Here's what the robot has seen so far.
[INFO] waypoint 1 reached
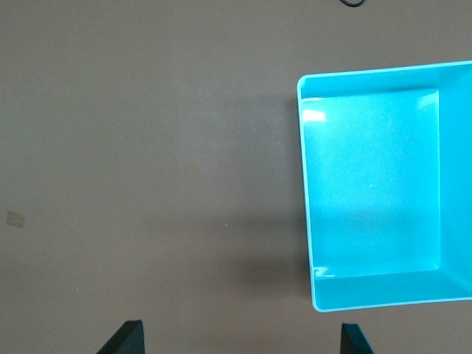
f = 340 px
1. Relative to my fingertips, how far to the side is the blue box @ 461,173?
Right: 30 cm
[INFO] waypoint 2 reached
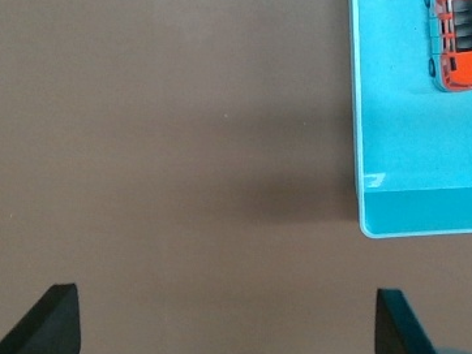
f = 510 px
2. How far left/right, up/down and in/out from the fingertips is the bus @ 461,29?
Right: 20 cm, up: 11 cm, forward: 32 cm
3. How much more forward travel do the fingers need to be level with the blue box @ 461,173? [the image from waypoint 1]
33 cm
